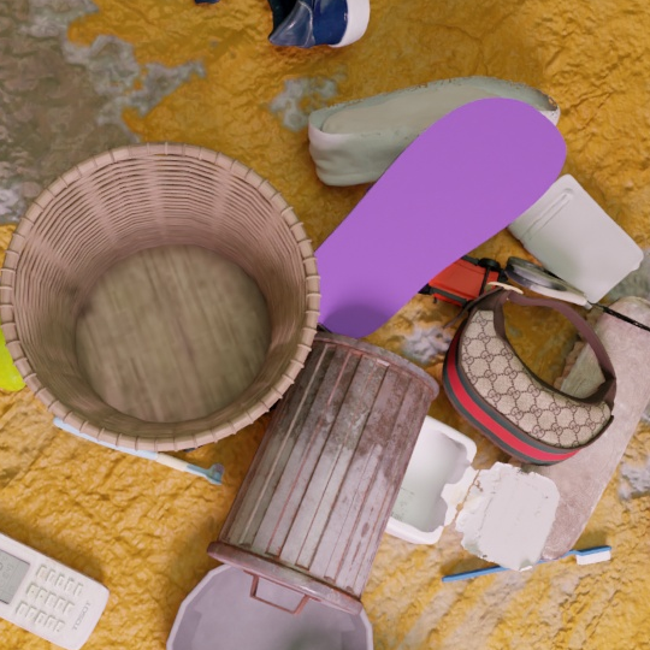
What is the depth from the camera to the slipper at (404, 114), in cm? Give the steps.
Edge pixels: (309, 153), (549, 96)
Actual span across the line of sight: about 23.0 cm
Span in the image = sqrt((549 - 309)^2 + (153 - 96)^2) = 247 px
Focal length: about 1100 px
Depth = focal length * actual span / span in the image = 1100 * 23.0 / 247 = 102.4 cm
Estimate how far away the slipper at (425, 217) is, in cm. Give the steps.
Edge pixels: (319, 318), (557, 127)
Actual span across the line of sight: about 26.3 cm
Span in the image = sqrt((557 - 319)^2 + (318 - 127)^2) = 305 px
Depth = focal length * actual span / span in the image = 1100 * 26.3 / 305 = 94.9 cm
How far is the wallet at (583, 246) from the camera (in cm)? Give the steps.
Edge pixels: (537, 200), (617, 284)
Actual span across the line of sight: about 11.2 cm
Span in the image = sqrt((617 - 537)^2 + (284 - 200)^2) = 116 px
Depth = focal length * actual span / span in the image = 1100 * 11.2 / 116 = 106.2 cm
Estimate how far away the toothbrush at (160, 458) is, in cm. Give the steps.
Edge pixels: (53, 425), (224, 474)
Actual span across the line of sight: about 15.5 cm
Span in the image = sqrt((224 - 53)^2 + (474 - 425)^2) = 178 px
Depth = focal length * actual span / span in the image = 1100 * 15.5 / 178 = 95.8 cm
